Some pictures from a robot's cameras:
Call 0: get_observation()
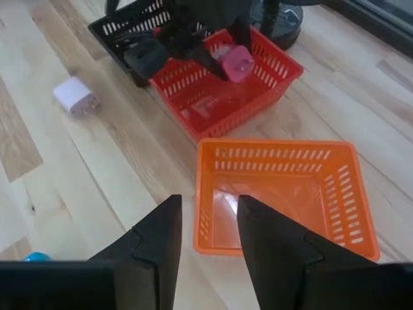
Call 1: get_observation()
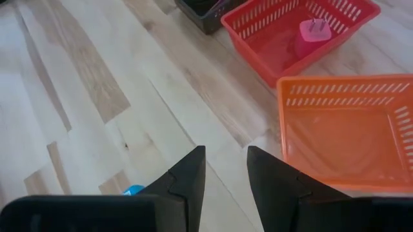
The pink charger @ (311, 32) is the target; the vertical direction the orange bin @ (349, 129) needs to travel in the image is up.
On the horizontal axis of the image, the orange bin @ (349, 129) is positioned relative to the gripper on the right.
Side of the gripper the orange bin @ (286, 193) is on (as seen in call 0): right
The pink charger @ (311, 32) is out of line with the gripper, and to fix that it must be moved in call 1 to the left.
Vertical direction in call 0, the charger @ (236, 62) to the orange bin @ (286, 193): down.
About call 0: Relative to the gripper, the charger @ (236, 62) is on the right.
